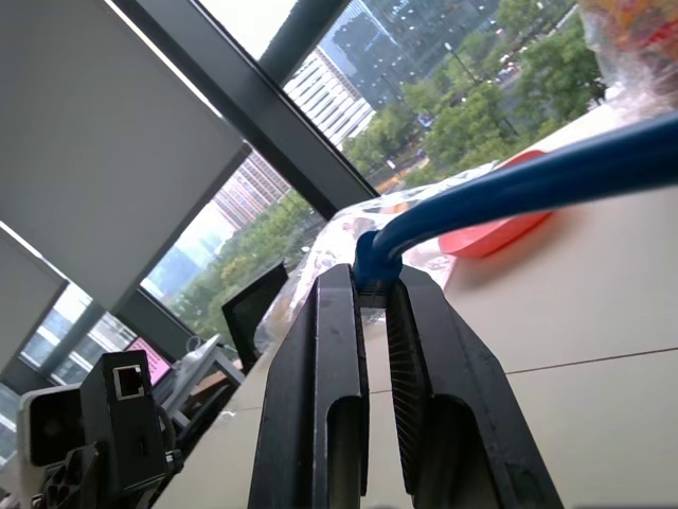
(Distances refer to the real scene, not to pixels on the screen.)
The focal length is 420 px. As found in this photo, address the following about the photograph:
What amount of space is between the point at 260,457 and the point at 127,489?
6.37 inches

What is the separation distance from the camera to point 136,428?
18.1cm

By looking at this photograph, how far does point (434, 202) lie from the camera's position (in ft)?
0.212

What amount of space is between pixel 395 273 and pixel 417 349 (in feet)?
0.059

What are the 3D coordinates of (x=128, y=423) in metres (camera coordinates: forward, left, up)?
(0.180, 0.089, -0.073)

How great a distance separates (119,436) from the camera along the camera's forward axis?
0.177 m

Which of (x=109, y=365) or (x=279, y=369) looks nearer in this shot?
(x=279, y=369)

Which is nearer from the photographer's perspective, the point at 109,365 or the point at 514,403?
the point at 514,403

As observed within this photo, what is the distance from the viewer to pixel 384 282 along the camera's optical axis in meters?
0.084

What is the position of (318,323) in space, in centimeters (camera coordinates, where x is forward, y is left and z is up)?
(7.3, 0.3, -1.2)

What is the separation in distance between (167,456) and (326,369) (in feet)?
0.567

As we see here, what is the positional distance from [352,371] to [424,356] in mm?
12

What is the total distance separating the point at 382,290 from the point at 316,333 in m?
0.020

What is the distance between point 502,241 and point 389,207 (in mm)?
193

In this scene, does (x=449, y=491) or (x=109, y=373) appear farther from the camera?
(x=109, y=373)

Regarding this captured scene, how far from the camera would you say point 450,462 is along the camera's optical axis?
66 mm

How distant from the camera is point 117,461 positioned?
0.173m

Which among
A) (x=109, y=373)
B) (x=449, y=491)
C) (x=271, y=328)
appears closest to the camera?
(x=449, y=491)

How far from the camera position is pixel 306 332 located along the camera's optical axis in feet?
0.238

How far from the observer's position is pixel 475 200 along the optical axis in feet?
0.198

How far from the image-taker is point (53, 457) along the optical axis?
0.712 feet

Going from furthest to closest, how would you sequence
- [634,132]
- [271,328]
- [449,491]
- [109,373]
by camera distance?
1. [271,328]
2. [109,373]
3. [449,491]
4. [634,132]

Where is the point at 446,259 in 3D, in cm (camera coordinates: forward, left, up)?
(49.2, -13.2, -0.5)
